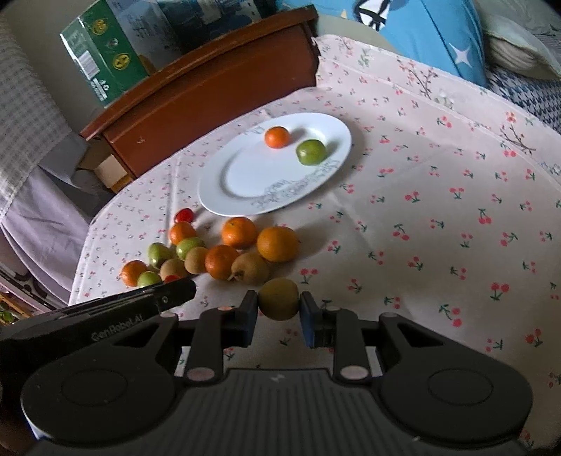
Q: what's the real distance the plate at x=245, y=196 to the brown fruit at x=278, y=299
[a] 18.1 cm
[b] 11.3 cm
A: [a] 18.1 cm
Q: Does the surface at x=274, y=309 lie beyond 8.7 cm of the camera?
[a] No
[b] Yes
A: [b] Yes
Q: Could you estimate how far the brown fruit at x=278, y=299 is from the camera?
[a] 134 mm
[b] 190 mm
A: [a] 134 mm
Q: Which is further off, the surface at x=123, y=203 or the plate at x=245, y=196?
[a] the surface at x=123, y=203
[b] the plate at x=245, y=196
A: [a] the surface at x=123, y=203
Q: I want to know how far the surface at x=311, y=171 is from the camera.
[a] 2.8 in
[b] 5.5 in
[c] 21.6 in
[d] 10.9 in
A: [d] 10.9 in
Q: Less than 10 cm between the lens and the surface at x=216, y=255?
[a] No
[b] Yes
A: [a] No
